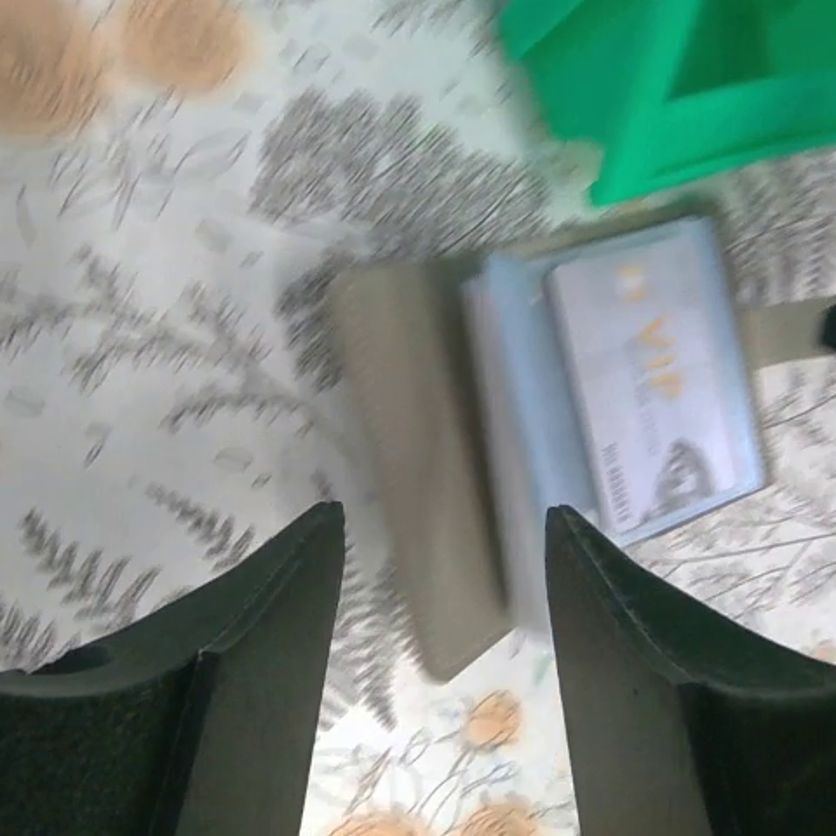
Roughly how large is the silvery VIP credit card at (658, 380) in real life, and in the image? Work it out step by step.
Actual span ≈ 9.0 cm
Edges: (627, 246), (690, 516)
Apparent span = sqrt((690 - 627)^2 + (516 - 246)^2) = 277 px
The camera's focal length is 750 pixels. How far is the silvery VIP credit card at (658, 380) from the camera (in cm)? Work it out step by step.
Distance = focal length * actual span / apparent span = 750 * 9.0 / 277 = 24.4 cm
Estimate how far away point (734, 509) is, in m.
0.268
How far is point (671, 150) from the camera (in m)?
0.209
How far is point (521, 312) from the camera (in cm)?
21.4
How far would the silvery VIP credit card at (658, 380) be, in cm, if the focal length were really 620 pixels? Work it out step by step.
Distance = focal length * actual span / apparent span = 620 * 9.0 / 277 = 20.1 cm
